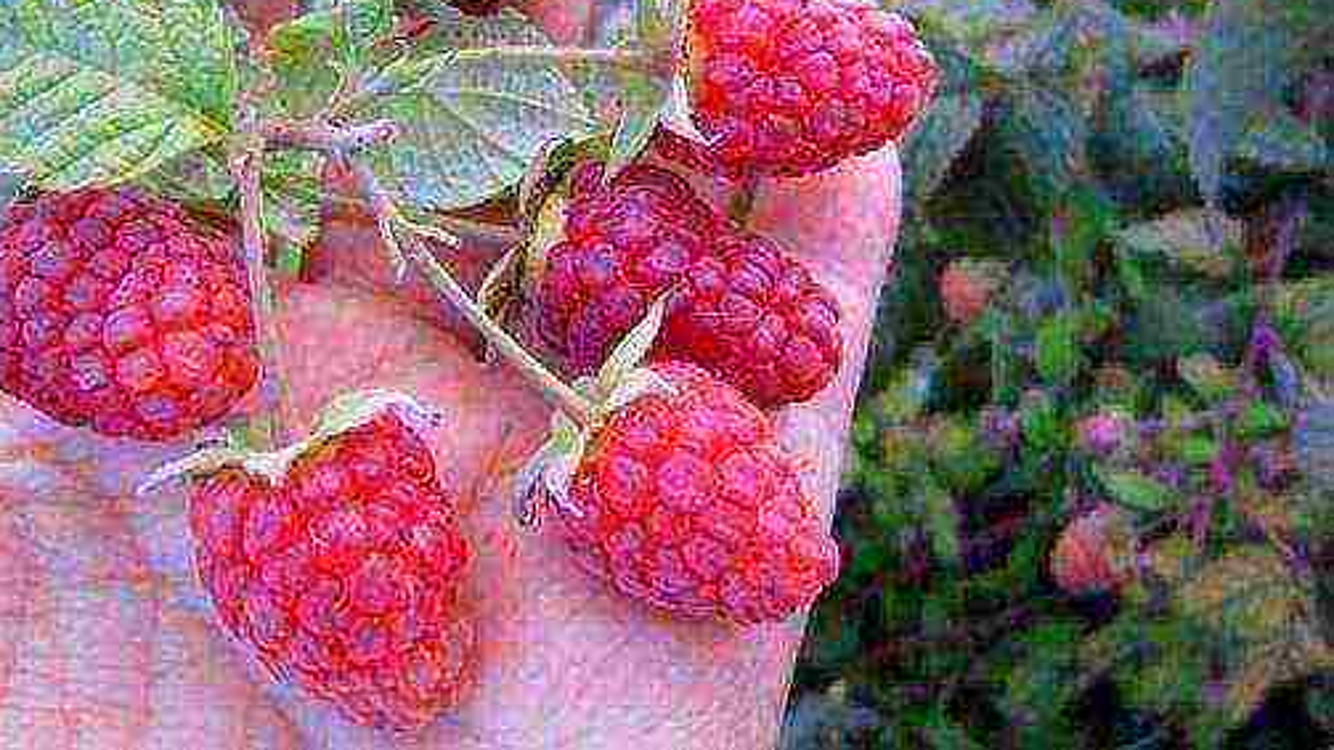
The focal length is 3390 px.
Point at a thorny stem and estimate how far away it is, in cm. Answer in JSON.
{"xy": [258, 271], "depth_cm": 36.7}
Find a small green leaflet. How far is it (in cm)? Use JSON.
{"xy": [86, 51], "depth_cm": 37.1}
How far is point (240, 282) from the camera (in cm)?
37.4
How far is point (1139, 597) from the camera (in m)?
0.48
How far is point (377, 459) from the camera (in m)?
0.36
